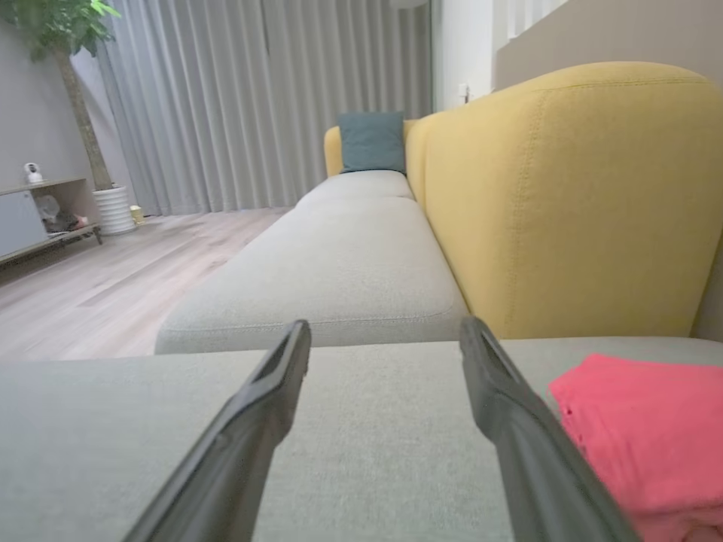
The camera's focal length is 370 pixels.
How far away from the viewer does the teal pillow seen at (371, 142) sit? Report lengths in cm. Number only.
268
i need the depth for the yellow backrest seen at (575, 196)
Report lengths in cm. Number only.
46
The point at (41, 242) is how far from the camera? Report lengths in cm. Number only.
237
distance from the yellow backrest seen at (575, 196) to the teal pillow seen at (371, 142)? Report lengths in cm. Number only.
237
